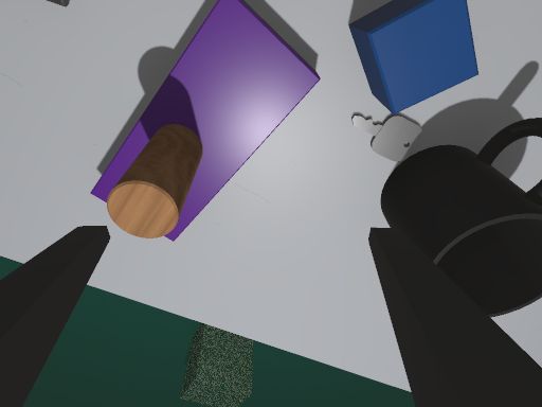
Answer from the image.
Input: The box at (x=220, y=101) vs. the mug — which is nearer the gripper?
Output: box
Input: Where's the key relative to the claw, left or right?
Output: right
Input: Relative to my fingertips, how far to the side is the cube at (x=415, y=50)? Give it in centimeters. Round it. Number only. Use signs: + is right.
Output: 7
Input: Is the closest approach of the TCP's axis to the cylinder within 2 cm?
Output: no
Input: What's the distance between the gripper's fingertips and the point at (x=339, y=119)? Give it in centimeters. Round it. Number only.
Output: 15
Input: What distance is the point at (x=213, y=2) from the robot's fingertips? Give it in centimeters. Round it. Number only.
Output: 15
